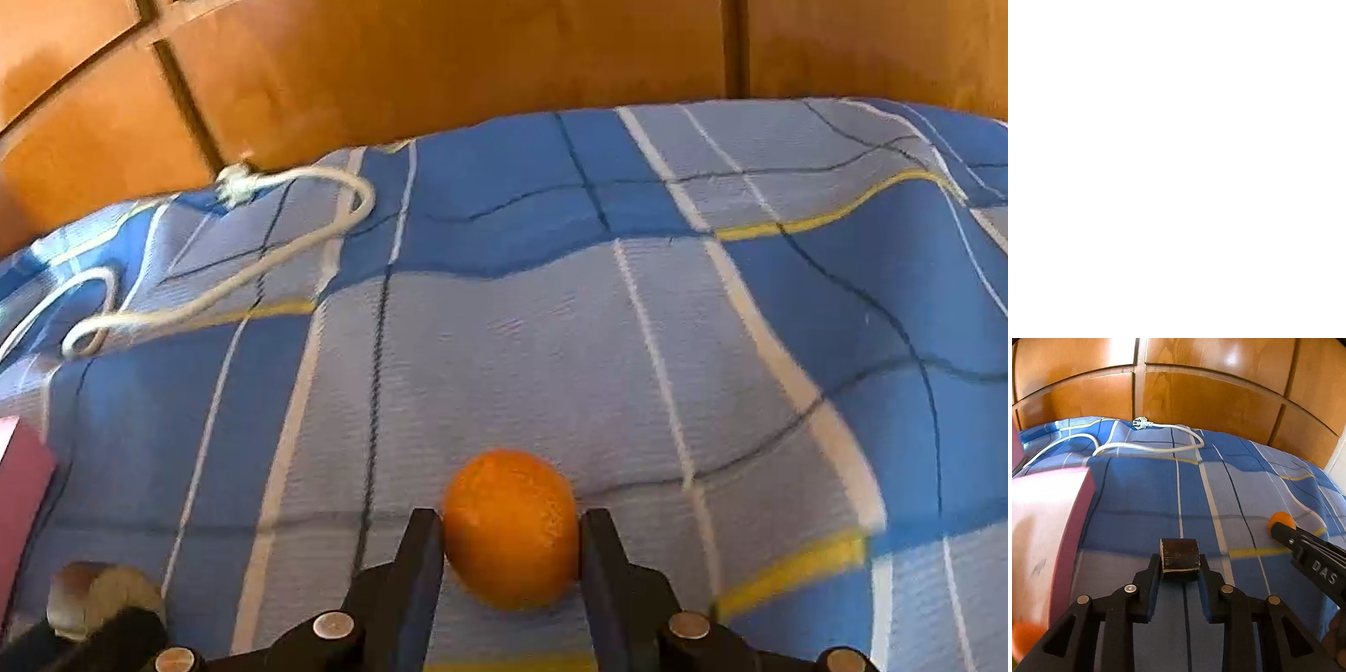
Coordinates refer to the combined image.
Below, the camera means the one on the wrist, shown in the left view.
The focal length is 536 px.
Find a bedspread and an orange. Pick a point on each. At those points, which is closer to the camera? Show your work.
Bedspread: at (782, 383), depth ≈ 15.2 cm
Orange: at (510, 528), depth ≈ 11.0 cm
Compare the depths: 11.0 < 15.2
Closer to the camera: orange
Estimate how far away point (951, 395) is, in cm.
11.7
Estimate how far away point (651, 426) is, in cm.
15.2
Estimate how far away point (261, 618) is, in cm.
13.3
